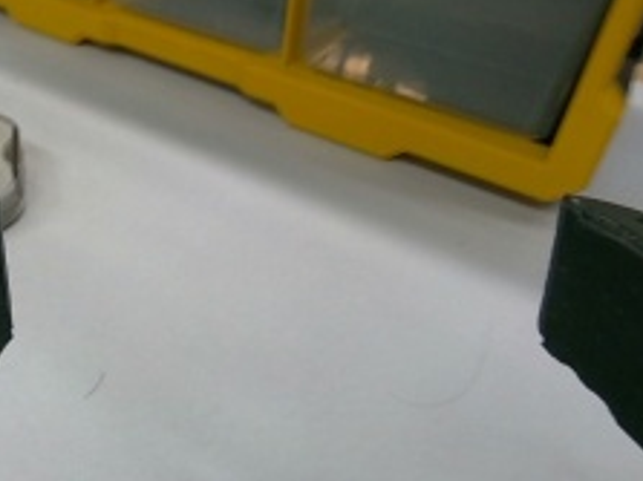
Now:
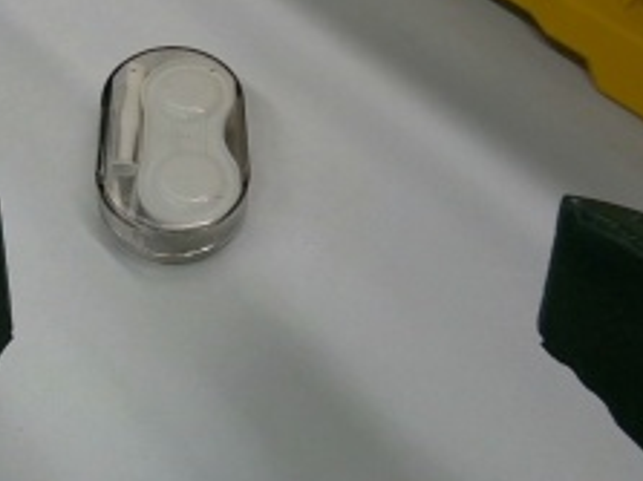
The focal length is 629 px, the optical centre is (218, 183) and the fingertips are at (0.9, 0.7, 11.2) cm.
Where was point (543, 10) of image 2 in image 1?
[241, 79]
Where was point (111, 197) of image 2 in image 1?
out of view
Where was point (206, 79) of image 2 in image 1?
out of view
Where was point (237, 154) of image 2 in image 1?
[11, 161]
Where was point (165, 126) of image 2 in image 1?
out of view
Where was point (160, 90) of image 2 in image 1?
out of view
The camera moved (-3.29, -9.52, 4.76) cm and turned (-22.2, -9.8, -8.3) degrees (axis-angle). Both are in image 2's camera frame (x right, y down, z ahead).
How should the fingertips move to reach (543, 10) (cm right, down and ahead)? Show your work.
Match in image 1: (241, 79)
Lens distortion: small
Without the rotation = (241, 79) rotated by (22.2, 9.8, 8.3) degrees = (402, -196)
Disparity in y = -196 - 10 = -206 px
Pixels from centre = -196 - 183 = -379 px
Depth = (focal length · move down - pixels from centre · move ahead) / disparity = (629 · (-9.52) - (-379) · 4.76) / (-206) = (-5988.08 - (-1804.04)) / (-206) = -4184.04 / (-206) = 20.3 cm
Right of the camera ≈ 10.6 cm
Down from the camera ≈ -5.7 cm
From the fingertips = (right, down, depth) - fingertips = (10.6, -5.7, 20.3) - (0.9, 0.7, 11.2) = (9.7, -6.4, 9.1) cm
Between the fingers? no
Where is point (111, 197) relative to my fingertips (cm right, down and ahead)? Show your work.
Match in image 1: out of view, so can't triangulate
Depth ≈ 16.0 cm
Right of the camera = (x - centre x) · depth / focal length = (111 - 218) · 16.0 / 629 = -2.7 cm
Down from the camera = (y - centre y) · depth / focal length = (197 - 183) · 16.0 / 629 = 0.4 cm
From the fingertips = (right, down, depth) - fingertips = (-2.7, 0.4, 16.0) - (0.9, 0.7, 11.2) = (-3.6, -0.3, 4.8) cm
Between the fingers? no
